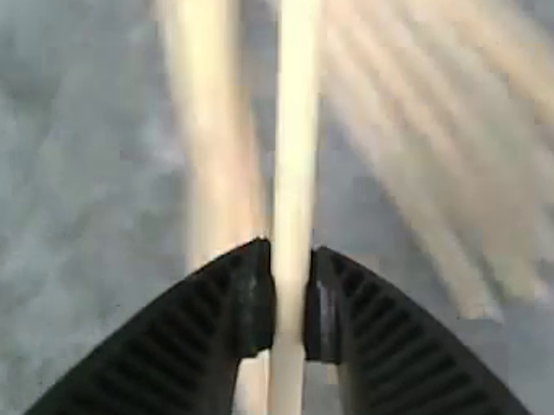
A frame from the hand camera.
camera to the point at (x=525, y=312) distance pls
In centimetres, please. 31.1
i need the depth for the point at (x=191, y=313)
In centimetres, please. 11.3
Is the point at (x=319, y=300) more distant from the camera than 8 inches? nope
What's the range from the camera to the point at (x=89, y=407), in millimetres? 92
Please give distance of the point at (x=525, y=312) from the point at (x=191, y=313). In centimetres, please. 23.2
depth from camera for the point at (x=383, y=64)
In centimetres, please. 25.0
